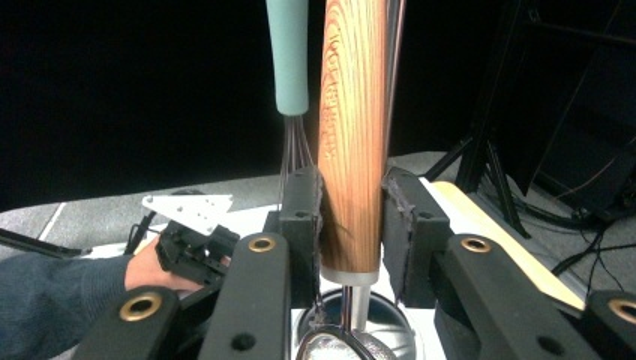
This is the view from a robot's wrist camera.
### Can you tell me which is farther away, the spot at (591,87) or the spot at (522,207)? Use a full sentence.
In this photo, of the spot at (591,87) and the spot at (522,207), the more distant one is the spot at (522,207).

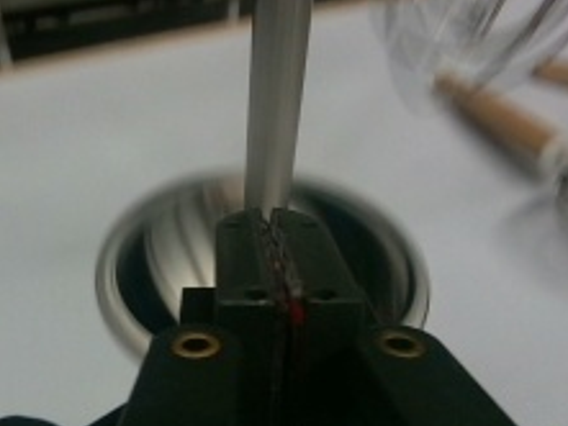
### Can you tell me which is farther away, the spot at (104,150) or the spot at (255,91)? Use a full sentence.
In this photo, of the spot at (104,150) and the spot at (255,91), the more distant one is the spot at (104,150).

